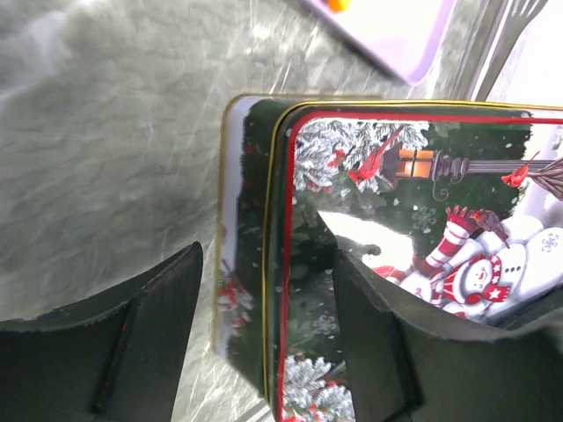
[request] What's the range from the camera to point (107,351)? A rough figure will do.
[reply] 3 inches.
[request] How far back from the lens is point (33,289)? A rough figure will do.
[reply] 5 inches.
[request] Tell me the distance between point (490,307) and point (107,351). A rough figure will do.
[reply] 7 inches.
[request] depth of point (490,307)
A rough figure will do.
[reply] 7 inches.
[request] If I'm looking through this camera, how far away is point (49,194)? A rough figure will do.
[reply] 5 inches.
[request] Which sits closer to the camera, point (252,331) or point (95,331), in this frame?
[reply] Point (95,331).
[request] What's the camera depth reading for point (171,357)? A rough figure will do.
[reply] 4 inches.
